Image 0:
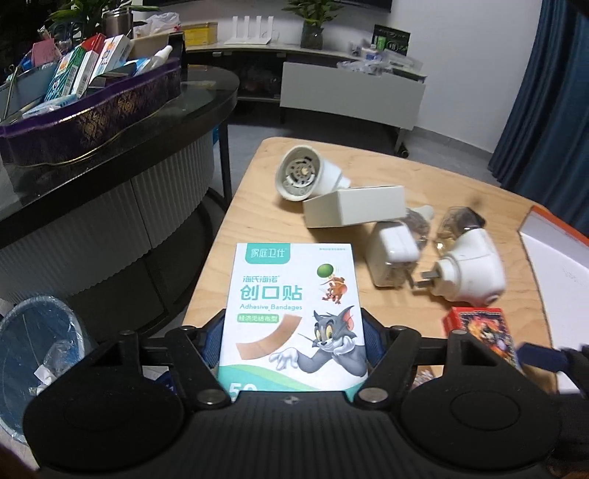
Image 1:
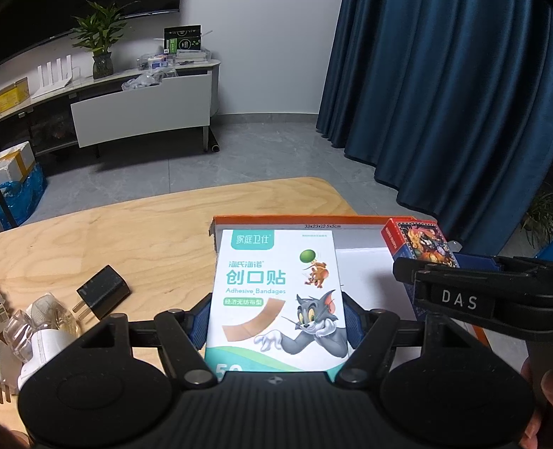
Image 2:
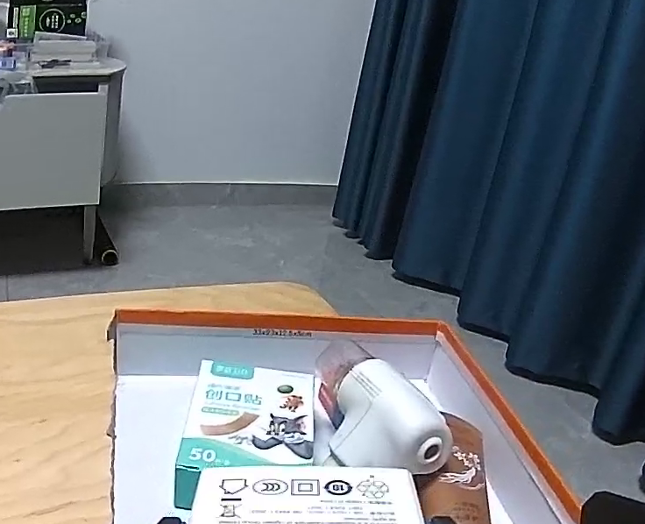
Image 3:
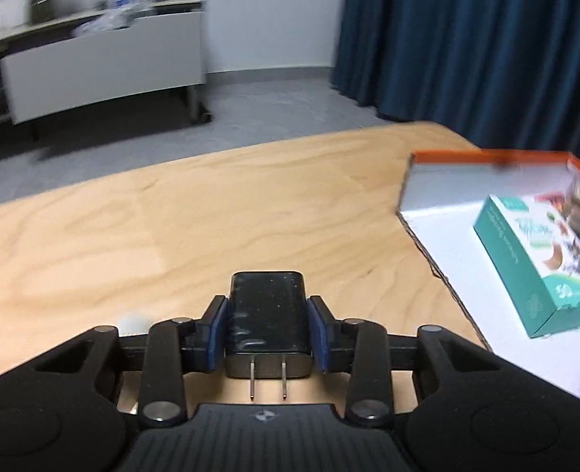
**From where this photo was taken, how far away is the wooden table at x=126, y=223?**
Looks like 20.8 cm.

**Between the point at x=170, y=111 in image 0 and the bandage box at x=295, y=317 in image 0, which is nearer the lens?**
That's the bandage box at x=295, y=317 in image 0.

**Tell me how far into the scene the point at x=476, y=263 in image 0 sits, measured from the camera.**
Around 18.4 cm.

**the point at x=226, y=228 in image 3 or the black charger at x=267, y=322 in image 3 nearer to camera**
The black charger at x=267, y=322 in image 3 is nearer.

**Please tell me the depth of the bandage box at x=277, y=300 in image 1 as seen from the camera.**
Roughly 13.0 cm.

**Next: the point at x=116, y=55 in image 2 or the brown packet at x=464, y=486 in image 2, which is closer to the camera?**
The brown packet at x=464, y=486 in image 2.

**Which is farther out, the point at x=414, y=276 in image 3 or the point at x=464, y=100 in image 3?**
That's the point at x=464, y=100 in image 3.

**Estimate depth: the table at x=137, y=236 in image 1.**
Its depth is about 28.5 cm.

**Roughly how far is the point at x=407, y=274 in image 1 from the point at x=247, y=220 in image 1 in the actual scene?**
I'd say 15.8 cm.

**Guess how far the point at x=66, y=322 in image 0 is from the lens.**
28.0 cm.

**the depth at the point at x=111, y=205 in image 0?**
That's 30.1 cm.

